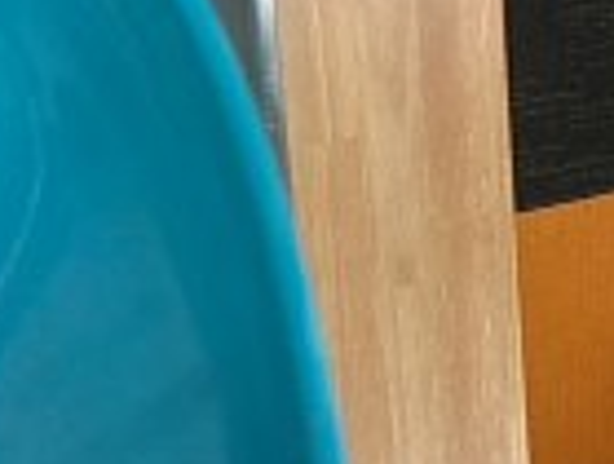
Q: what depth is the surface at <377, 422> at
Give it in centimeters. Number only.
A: 46.2
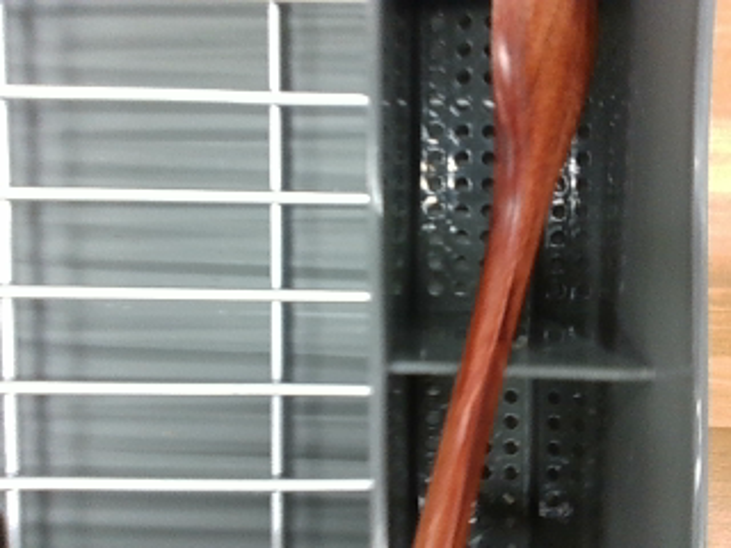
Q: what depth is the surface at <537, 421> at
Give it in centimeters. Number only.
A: 21.7
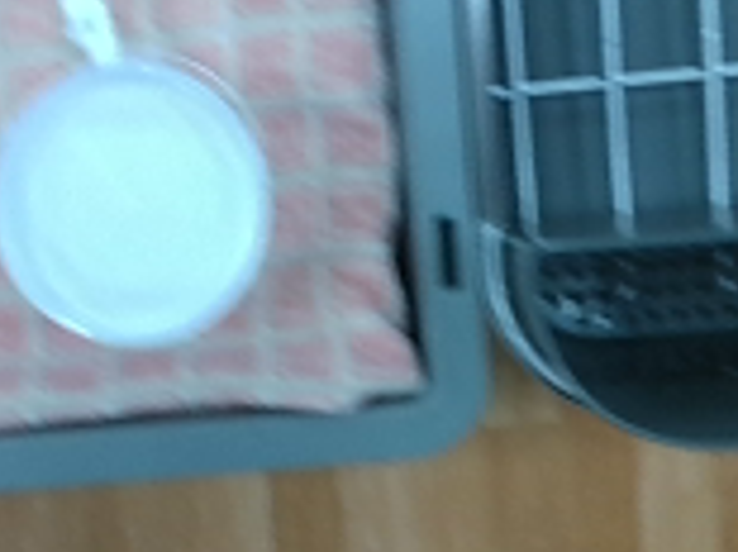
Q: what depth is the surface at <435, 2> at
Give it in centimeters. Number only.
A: 38.7
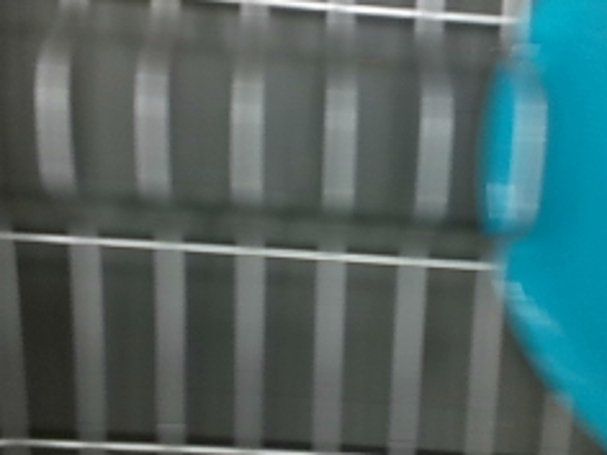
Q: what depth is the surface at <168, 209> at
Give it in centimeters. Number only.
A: 31.0
